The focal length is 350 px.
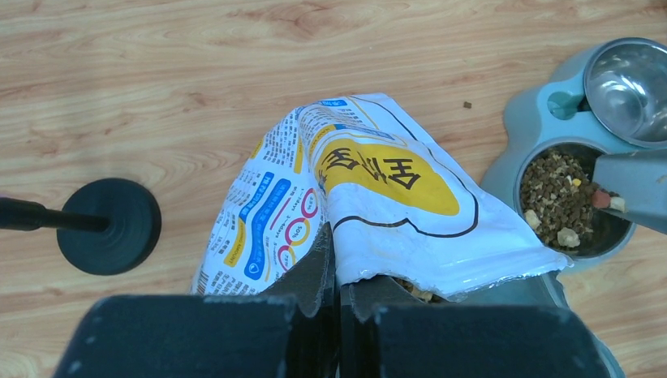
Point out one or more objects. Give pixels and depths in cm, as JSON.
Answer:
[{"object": "grey scoop", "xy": [639, 191], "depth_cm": 31.3}, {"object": "open cat-print bag", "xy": [372, 187], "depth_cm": 13.9}, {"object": "black round stand", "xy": [112, 225], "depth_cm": 38.5}]

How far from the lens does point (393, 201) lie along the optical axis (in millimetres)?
137

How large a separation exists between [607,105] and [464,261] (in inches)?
17.13

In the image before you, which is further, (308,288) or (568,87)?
(568,87)

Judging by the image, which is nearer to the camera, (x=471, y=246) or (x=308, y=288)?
(x=308, y=288)

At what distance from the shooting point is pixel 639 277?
0.40 metres

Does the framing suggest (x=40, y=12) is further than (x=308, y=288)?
Yes

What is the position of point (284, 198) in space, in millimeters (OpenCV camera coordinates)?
(-26, 5, 188)

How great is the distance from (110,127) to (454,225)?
437 millimetres

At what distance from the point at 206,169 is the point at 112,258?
5.45 inches

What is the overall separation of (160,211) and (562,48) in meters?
0.54

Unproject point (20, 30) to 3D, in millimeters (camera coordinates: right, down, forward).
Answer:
(-393, -199, 446)

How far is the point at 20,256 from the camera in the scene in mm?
397

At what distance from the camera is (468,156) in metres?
0.42

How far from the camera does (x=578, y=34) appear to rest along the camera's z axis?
45.1 cm

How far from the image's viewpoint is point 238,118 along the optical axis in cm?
42.8

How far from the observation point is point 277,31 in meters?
0.45

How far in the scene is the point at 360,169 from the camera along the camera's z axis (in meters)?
0.15
